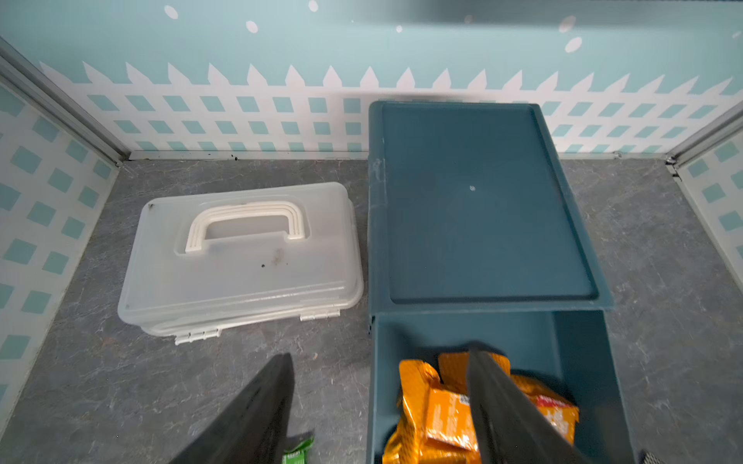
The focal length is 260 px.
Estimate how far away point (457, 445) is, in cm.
20.3
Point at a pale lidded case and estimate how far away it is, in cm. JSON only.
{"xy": [241, 256], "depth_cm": 29.6}
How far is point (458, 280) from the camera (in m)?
0.203
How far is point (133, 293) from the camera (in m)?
0.272
